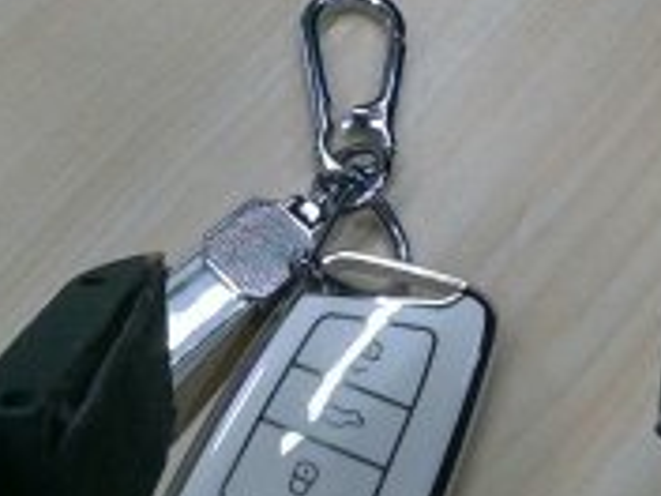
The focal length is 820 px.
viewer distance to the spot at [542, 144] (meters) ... 0.165
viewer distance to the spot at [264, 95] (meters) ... 0.170
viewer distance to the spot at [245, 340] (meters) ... 0.150
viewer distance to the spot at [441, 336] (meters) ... 0.137
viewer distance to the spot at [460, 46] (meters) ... 0.173
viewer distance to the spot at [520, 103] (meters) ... 0.168
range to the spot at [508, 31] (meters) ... 0.174
